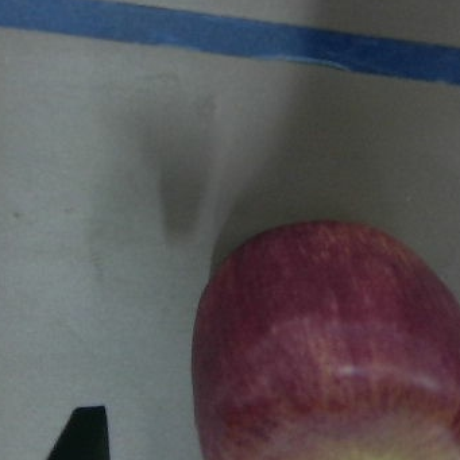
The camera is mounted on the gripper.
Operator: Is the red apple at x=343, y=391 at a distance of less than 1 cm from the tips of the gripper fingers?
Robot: no
